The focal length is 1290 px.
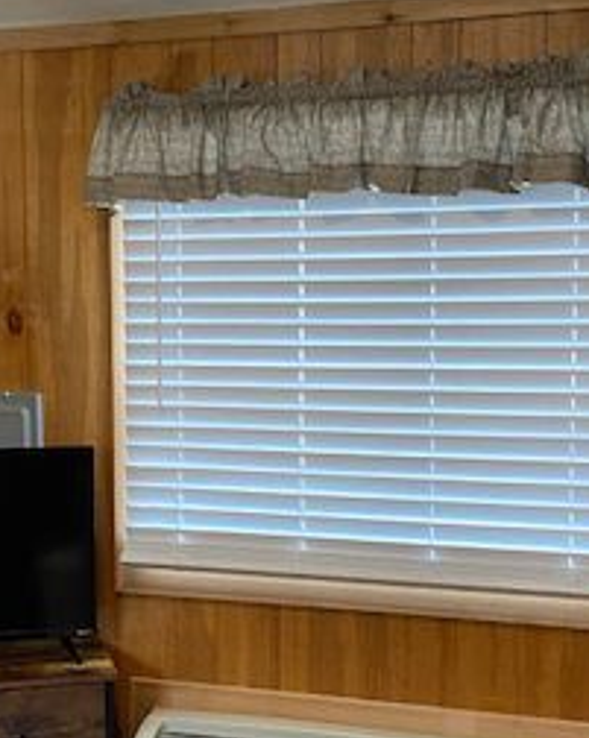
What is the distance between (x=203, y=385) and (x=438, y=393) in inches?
23.6

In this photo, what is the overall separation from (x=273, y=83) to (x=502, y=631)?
1389 mm

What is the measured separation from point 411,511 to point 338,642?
372 millimetres

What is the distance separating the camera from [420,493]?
9.99ft

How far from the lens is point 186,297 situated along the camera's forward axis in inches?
127

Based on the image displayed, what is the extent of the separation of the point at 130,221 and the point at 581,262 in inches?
44.0

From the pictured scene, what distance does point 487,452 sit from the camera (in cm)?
299

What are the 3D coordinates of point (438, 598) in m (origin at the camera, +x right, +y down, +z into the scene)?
(0.34, 0.54, 3.00)

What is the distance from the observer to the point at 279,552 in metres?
3.17

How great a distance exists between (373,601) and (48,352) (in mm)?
1050

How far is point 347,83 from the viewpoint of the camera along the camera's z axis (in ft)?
9.76

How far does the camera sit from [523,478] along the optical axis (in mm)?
2963

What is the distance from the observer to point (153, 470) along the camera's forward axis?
3.28 meters

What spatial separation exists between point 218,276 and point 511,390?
77 cm

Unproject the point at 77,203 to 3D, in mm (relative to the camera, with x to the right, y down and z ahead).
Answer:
(-549, -419, 3287)

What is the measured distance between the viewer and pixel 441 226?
2985 mm

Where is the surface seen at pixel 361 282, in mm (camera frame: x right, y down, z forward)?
(160, -204, 3061)

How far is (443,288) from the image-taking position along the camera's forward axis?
2995 millimetres
